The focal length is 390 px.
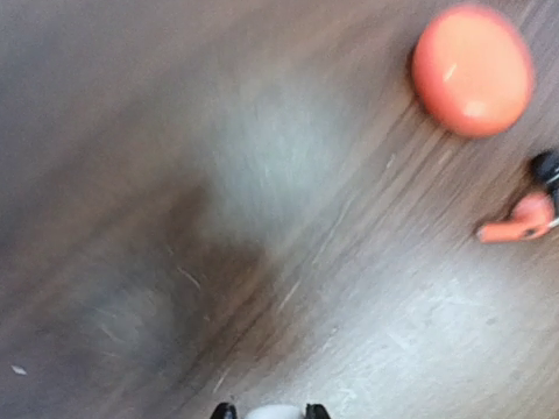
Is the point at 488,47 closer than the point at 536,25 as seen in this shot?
Yes

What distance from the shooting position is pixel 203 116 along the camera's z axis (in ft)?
0.459

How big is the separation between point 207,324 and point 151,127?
0.248 ft

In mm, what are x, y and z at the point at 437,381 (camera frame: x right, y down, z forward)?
(65, 69, 141)

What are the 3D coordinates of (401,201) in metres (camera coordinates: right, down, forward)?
(0.046, -0.003, 0.143)

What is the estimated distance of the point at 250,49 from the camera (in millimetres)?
142

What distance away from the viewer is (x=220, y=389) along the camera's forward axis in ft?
0.446

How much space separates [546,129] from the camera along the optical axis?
148 millimetres

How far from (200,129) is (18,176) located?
0.259 ft

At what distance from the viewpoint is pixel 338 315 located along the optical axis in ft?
0.458

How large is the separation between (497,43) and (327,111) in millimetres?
74

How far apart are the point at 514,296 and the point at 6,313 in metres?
0.214

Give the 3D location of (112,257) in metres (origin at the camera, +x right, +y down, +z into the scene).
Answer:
(-0.062, 0.018, 0.136)

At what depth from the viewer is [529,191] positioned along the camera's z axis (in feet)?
0.480

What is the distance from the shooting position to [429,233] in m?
0.143

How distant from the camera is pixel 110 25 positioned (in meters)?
0.139

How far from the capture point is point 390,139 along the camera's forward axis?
0.471 feet

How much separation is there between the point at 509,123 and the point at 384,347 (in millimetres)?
98

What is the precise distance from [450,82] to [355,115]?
0.124 feet
